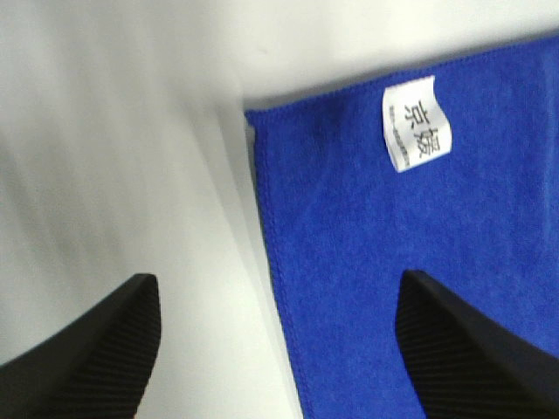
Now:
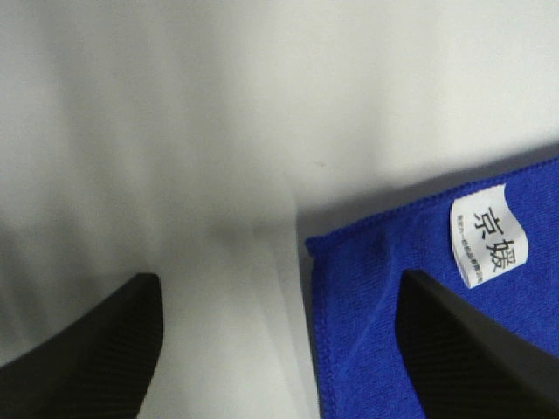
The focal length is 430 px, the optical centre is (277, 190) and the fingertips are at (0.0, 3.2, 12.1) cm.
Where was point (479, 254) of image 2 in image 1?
[407, 141]
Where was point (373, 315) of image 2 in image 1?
[314, 195]
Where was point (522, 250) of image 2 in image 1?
[446, 139]
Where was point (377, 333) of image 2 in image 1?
[319, 213]
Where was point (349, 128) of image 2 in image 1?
[290, 17]
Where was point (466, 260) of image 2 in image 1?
[396, 147]
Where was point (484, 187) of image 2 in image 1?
[412, 78]
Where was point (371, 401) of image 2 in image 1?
[316, 275]
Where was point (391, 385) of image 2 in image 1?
[334, 262]
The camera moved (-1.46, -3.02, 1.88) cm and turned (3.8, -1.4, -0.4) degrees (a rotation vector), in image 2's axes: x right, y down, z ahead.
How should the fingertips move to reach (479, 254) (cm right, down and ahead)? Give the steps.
Same point in image 1: (407, 141)
Lens distortion: small
Without the rotation = (407, 141) rotated by (-3.8, 1.4, 0.4) degrees = (418, 170)
Parallax in y = 170 - 254 = -84 px
Pixels from centre = 170 - 190 = -20 px
Depth = (focal length × move down - pixels from centre × move ahead) / parallax = (430 × (-3.02) - (-20) × 1.88) / (-84) = (-1298.6 - (-37.6)) / (-84) = -1261 / (-84) = 15.0 cm
Right of the camera = (x - centre x) × depth / focal length = (479 - 277) × 15.0 / 430 = 7.0 cm
Down from the camera = (y - centre y) × depth / focal length = (254 - 190) × 15.0 / 430 = 2.2 cm
Offset = (right, down, depth) - fingertips = (7.0, 2.2, 15.0) - (0.0, 3.2, 12.1) = (7.0, -1.0, 2.9) cm
Between the fingers? no
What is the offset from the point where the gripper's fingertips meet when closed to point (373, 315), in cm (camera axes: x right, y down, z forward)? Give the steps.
Same point in image 1: (314, 195)
Lens distortion: small
Without the rotation = (314, 195) rotated by (-3.8, 1.4, 0.4) degrees = (325, 224)
Parallax in y = 224 - 315 = -91 px
Pixels from centre = 224 - 190 = 34 px
Depth = (focal length × move down - pixels from centre × move ahead) / parallax = (430 × (-3.02) - 34 × 1.88) / (-91) = (-1298.6 - 63.92) / (-91) = -1362.52 / (-91) = 15.0 cm
Right of the camera = (x - centre x) × depth / focal length = (373 - 277) × 15.0 / 430 = 3.3 cm
Down from the camera = (y - centre y) × depth / focal length = (315 - 190) × 15.0 / 430 = 4.4 cm
Offset = (right, down, depth) - fingertips = (3.3, 4.4, 15.0) - (0.0, 3.2, 12.1) = (3.3, 1.2, 2.9) cm
Between the fingers? no
